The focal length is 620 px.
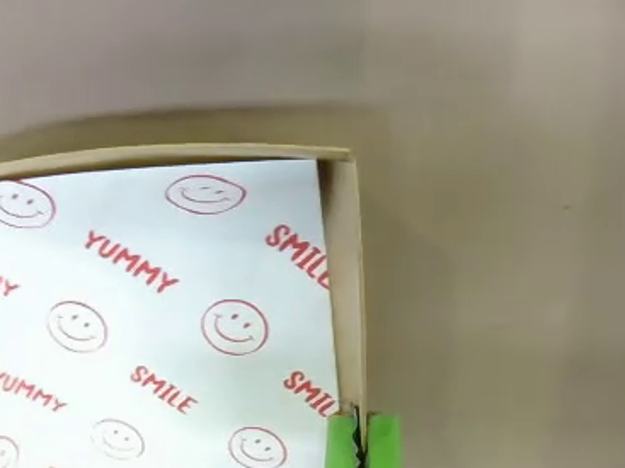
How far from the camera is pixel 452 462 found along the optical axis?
0.174 metres

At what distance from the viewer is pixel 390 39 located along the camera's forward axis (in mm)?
131

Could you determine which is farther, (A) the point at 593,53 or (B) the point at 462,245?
(B) the point at 462,245

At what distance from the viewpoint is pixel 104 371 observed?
151mm

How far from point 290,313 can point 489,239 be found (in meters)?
0.052

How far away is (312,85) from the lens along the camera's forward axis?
0.137m

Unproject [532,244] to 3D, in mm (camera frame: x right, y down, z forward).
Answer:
(54, 2, 145)

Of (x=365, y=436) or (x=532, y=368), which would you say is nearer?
(x=365, y=436)

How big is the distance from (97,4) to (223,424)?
11.3 centimetres

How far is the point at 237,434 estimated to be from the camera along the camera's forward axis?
0.534 feet

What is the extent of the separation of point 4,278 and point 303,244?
71 mm

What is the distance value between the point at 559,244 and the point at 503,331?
2.8 cm

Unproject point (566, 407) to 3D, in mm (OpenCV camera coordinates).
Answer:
(73, 49, 162)

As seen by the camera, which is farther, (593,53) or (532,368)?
(532,368)

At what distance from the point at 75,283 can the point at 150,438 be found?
5.3 centimetres

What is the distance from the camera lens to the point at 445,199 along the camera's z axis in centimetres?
14.3

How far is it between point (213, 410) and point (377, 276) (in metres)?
0.056

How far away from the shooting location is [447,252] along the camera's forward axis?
14.9 centimetres

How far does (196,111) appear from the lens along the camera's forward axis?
0.464 ft

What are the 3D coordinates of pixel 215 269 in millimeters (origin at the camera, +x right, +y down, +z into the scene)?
(-22, 8, 140)

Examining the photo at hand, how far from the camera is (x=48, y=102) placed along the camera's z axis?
0.472ft
